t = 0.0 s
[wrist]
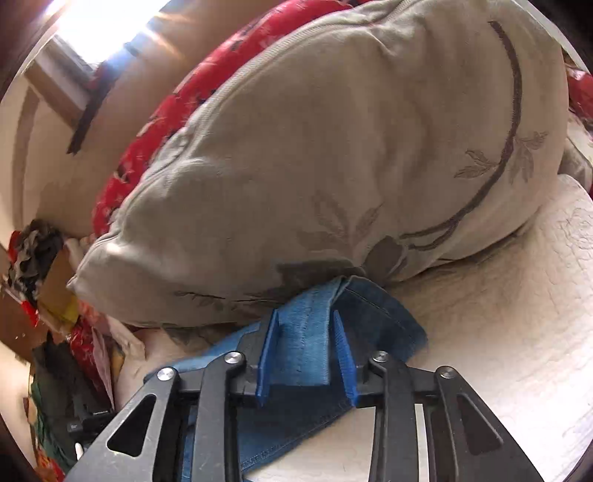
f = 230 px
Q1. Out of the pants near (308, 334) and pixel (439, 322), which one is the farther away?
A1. pixel (439, 322)

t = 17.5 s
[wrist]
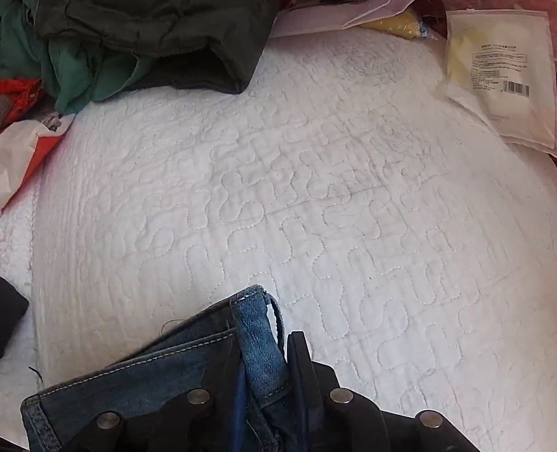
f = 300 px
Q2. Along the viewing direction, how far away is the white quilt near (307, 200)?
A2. 218 mm

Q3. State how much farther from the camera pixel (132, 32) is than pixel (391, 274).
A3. 53 mm

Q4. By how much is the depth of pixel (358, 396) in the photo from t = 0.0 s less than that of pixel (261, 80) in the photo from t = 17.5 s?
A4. 226 mm

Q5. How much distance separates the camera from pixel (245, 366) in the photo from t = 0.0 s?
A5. 75 mm

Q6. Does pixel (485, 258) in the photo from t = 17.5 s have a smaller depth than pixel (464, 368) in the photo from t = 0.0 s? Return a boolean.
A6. false

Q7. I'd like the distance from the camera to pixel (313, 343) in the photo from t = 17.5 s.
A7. 171 mm

